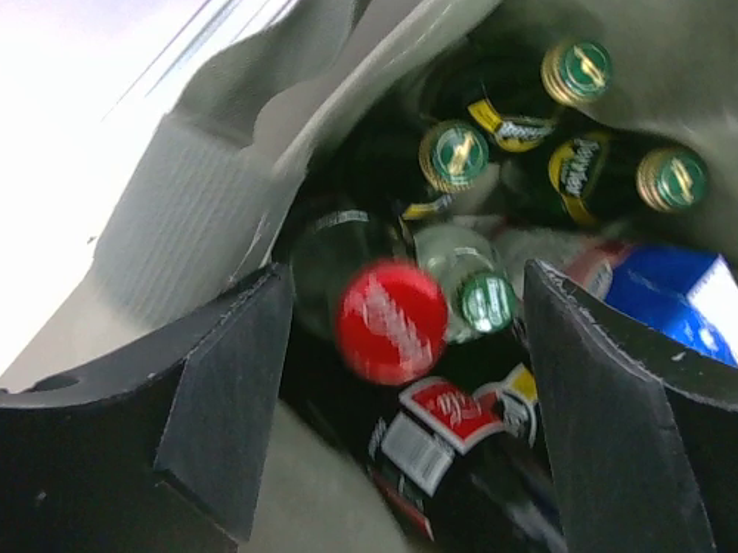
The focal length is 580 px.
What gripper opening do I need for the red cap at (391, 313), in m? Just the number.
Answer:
0.025
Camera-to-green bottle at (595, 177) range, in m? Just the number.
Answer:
0.305
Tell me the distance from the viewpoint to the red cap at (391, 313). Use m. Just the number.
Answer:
0.135
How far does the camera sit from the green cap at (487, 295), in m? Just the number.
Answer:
0.259
